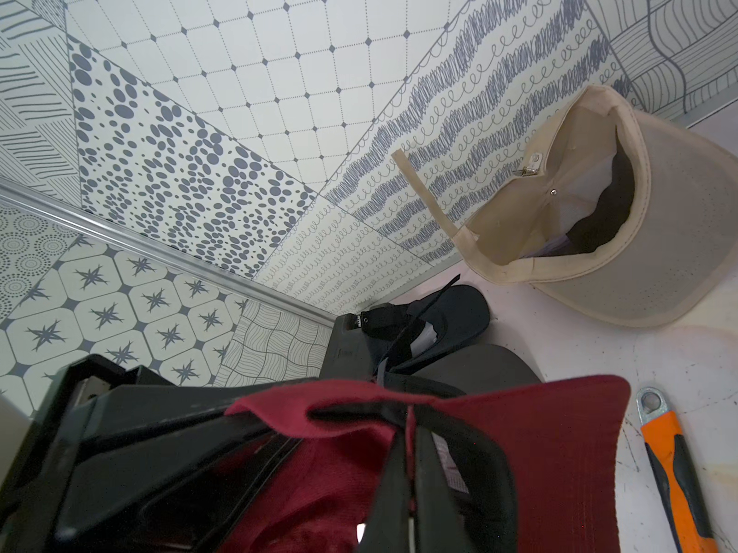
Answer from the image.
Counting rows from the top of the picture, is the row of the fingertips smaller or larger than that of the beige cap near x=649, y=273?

Larger

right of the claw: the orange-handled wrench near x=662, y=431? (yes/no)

Yes

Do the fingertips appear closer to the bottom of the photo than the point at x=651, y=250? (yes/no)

Yes

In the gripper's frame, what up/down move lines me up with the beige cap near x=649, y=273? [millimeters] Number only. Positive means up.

-48

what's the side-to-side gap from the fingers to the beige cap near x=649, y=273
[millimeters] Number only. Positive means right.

+232

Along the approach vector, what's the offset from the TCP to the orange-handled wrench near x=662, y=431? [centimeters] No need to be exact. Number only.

11

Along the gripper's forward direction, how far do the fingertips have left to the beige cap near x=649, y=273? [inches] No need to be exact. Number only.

8

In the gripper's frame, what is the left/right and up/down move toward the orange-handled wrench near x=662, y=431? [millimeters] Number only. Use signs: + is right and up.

(+211, -139)

